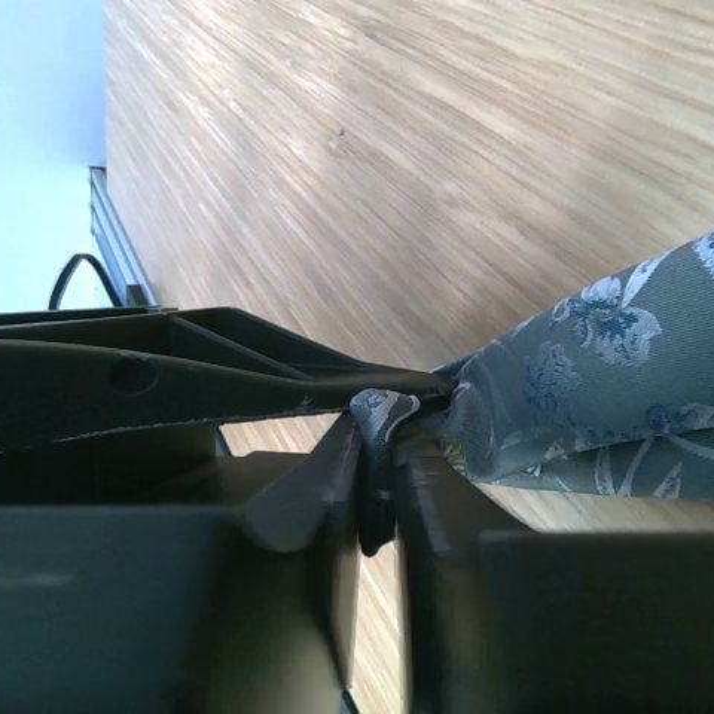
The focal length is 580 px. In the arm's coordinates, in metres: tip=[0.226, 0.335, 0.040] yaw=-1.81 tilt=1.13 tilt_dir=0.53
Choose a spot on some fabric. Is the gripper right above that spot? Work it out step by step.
Fabric: pixel (699, 375)
Spot straight below the gripper: (463, 411)
Gap right in the picture ~ 0.072 m
Gap up in the picture ~ 0.024 m
Picture right, in the arm's axes = (cos(yaw), sin(yaw)) = (cos(-1.81), sin(-1.81)) = (-0.237, -0.972)
Picture up, in the arm's axes = (-sin(yaw), cos(yaw)) = (0.972, -0.237)
Move = gap right * picture right + gap up * picture up = 0.072 * (-0.237, -0.972) + 0.024 * (0.972, -0.237) = (0.006, -0.076) m
Target = tip + move = (0.226, 0.335) + (0.006, -0.076) = (0.232, 0.259) m
Length of the move = sqrt(0.006**2 + (-0.076)**2) = 0.076 m
Lined up (within 0.02 m)? 0.076 >= 0.02, so no
